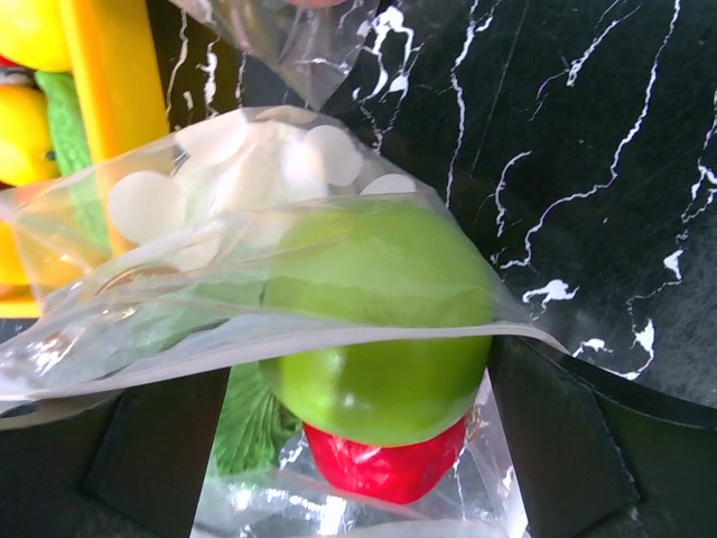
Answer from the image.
Query: fingertips—the red fruit located at [389, 473] distance? Tell me briefly.
Result: approx 0.058 meters
Query: For alignment with the lemon located at [34, 42], would you move the gripper left or right? Tell me briefly.
Result: Easy: left.
Query: Is the arm lined up on the green apple located at [401, 268], give or take 0.02 meters?
Result: no
Query: which way to nudge the arm for the yellow tray located at [108, 33], left or right
Tell me briefly.
Result: Confirmed: left.
